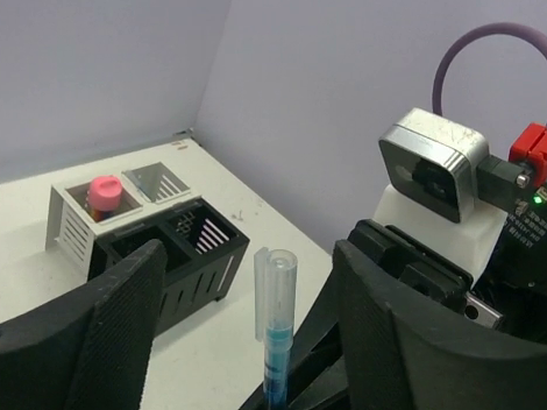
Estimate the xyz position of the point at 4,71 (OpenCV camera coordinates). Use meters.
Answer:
(-0.411, -0.203, 0.678)

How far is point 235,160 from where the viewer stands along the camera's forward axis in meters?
1.077

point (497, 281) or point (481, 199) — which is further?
point (497, 281)

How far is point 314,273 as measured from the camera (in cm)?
86.0

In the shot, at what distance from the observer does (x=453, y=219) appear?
0.202m

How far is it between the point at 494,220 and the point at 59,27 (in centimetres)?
72.4

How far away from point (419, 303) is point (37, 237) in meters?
0.721

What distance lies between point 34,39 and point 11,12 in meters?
0.054

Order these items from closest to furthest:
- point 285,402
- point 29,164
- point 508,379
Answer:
1. point 508,379
2. point 285,402
3. point 29,164

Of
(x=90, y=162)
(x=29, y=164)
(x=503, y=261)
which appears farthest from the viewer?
(x=90, y=162)

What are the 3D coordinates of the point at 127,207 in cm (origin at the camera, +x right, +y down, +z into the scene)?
(-21.1, 0.4, 65.2)

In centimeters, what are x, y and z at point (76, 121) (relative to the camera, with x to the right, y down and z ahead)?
(-37.1, -15.7, 84.4)

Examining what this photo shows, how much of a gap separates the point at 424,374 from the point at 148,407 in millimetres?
572

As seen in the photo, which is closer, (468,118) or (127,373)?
(127,373)

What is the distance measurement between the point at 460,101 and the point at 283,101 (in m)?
0.358

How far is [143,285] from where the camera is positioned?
12.2 centimetres

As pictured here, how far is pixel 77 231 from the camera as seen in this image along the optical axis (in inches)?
24.24

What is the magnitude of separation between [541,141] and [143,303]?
0.537ft

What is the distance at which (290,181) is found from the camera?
0.992m

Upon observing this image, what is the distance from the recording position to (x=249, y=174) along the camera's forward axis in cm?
106.1

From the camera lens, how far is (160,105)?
3.250 ft

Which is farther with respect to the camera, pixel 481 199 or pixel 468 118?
pixel 468 118

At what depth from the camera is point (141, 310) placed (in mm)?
119
